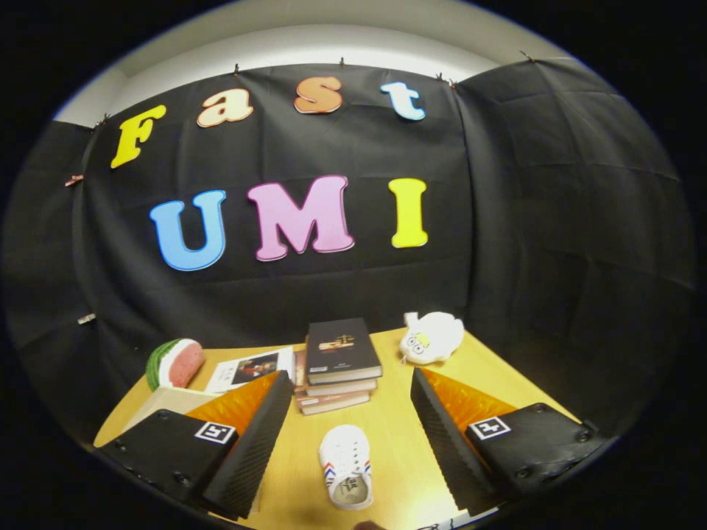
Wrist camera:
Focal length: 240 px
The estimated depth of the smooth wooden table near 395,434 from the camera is 0.36m.
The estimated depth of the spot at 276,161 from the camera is 0.78m.
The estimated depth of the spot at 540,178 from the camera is 0.63m.
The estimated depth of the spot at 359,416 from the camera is 0.43m.
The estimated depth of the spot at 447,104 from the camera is 0.87m.
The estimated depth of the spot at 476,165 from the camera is 0.91m.
